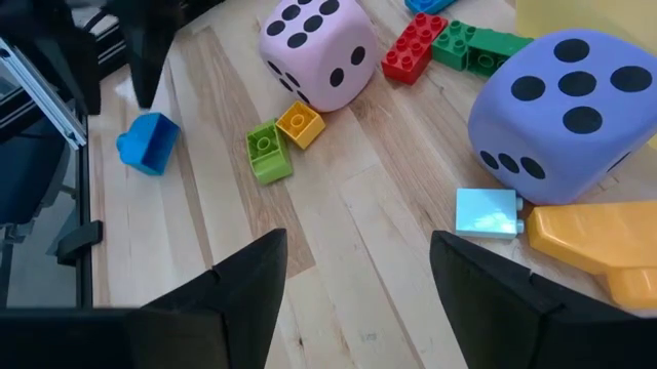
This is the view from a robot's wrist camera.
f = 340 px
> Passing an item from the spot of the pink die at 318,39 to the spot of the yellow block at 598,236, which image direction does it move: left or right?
right
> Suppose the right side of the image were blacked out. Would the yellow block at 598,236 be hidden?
yes
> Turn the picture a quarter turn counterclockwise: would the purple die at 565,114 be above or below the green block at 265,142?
above
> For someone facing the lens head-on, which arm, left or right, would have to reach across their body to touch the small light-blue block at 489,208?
right
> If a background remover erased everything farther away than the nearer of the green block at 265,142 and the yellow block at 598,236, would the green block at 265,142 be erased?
yes
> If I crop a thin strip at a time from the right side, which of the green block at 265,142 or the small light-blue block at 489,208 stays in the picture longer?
the green block
